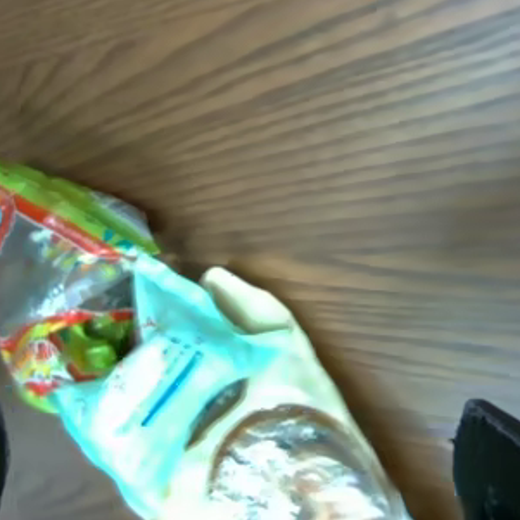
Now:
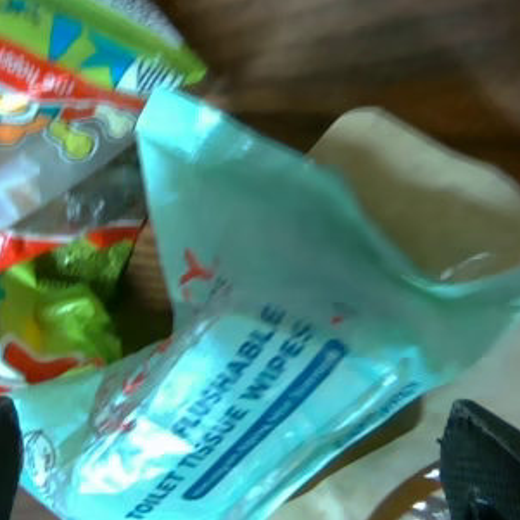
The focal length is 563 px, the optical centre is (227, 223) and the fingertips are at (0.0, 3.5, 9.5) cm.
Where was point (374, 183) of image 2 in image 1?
[220, 296]
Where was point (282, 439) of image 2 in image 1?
[173, 397]
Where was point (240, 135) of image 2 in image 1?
[168, 274]
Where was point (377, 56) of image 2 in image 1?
[230, 243]
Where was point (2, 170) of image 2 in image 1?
[78, 282]
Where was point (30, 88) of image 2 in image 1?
[95, 252]
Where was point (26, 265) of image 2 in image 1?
[81, 324]
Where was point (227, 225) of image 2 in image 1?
[159, 308]
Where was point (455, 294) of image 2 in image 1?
[251, 339]
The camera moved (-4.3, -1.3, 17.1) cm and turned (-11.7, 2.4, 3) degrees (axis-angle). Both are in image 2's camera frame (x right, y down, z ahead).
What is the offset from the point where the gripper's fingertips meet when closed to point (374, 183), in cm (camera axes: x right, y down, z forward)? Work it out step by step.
Same point in image 1: (220, 296)
Lens distortion: small
Without the rotation = (220, 296) rotated by (11.7, -2.4, -3) degrees = (197, 181)
Parallax in x = 197 − 374 = -177 px
Pixels from centre = 197 − 227 = -30 px
Depth = (focal length × move right − pixels from centre × move ahead) / parallax = (563 × (-4.3) − (-30) × 17.1) / (-177) = (-2420.9 − (-513)) / (-177) = -1907.9 / (-177) = 10.8 cm
Right of the camera = (x − centre x) × depth / focal length = (374 − 227) × 10.8 / 563 = 2.8 cm
Down from the camera = (y − centre y) × depth / focal length = (183 − 223) × 10.8 / 563 = -0.8 cm
Offset = (right, down, depth) − fingertips = (2.8, -0.8, 10.8) − (0.0, 3.5, 9.5) = (2.8, -4.3, 1.3) cm
Would closing now pinch that exact spot? no
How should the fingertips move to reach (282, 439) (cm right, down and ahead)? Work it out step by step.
Same point in image 1: (173, 397)
Lens distortion: small
Without the rotation = (173, 397) rotated by (11.7, -2.4, -3) degrees = (158, 281)
Parallax in y = 281 − 439 = -158 px
Pixels from centre = 281 − 223 = 58 px
Depth = (focal length × move down − pixels from centre × move ahead) / parallax = (563 × (-1.3) − 58 × 17.1) / (-158) = (-731.9 − 991.8) / (-158) = -1723.7 / (-158) = 10.9 cm
Right of the camera = (x − centre x) × depth / focal length = (282 − 227) × 10.9 / 563 = 1.1 cm
Down from the camera = (y − centre y) × depth / focal length = (439 − 223) × 10.9 / 563 = 4.2 cm
Offset = (right, down, depth) − fingertips = (1.1, 4.2, 10.9) − (0.0, 3.5, 9.5) = (1.1, 0.7, 1.4) cm
Would closing now pinch that exact spot? maybe
